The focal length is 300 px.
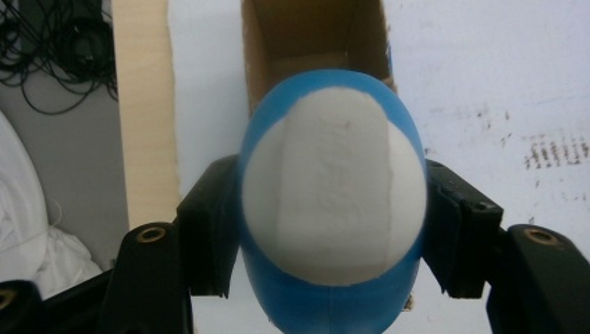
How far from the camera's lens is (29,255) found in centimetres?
102.4

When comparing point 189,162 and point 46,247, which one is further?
point 46,247

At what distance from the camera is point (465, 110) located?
0.358 metres

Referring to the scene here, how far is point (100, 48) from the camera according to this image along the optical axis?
42.61 inches

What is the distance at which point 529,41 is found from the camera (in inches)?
14.04

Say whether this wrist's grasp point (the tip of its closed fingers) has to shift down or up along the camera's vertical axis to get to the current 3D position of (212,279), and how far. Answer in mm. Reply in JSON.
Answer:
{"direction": "down", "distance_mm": 20}

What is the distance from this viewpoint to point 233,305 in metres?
0.369

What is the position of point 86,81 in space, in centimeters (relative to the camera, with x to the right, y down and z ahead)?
(-76.6, -31.6, 110.2)

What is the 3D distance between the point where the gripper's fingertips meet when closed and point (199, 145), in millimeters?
303

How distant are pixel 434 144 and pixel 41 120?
136.5cm

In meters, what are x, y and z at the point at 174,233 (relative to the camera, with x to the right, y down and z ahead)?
(-0.028, 0.015, 0.069)

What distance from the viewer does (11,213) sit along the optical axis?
1.046m

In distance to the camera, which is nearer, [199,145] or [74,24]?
[199,145]

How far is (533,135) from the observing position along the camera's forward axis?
13.85 inches

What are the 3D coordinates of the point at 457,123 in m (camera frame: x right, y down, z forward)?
(0.192, -0.053, 0.358)

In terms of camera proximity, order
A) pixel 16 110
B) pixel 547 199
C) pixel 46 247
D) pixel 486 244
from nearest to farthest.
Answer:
pixel 486 244
pixel 547 199
pixel 46 247
pixel 16 110

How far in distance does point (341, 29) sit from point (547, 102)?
26.2 cm

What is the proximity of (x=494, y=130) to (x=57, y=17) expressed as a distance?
4.707 feet

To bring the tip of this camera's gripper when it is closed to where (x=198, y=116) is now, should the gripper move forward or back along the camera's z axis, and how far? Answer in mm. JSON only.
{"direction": "forward", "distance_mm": 273}

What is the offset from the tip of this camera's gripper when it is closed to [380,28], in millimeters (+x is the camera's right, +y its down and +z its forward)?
(51, -106, 100)

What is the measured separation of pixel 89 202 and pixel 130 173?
2.852 ft

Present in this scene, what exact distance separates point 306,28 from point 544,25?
292mm

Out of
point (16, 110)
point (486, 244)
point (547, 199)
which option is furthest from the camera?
point (16, 110)

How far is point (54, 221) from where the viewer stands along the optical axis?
42.96 inches

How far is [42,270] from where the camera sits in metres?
1.030

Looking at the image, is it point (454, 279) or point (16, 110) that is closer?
point (454, 279)

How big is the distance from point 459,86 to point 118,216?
1.132 metres
